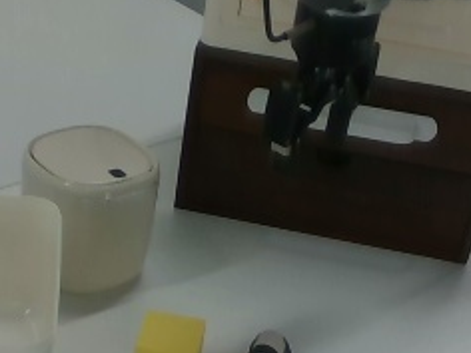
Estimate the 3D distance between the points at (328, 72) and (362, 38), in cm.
5.1
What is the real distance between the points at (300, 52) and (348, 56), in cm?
4.4
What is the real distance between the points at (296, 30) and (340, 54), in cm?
4.7
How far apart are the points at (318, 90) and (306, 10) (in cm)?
7.9
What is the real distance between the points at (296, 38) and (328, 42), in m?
0.035
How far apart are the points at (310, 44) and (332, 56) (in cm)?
2.2
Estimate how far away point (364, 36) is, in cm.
107.2
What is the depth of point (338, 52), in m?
1.074
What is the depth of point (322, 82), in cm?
111.0
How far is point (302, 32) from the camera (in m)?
1.083
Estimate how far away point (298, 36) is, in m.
1.091
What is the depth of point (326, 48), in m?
1.075
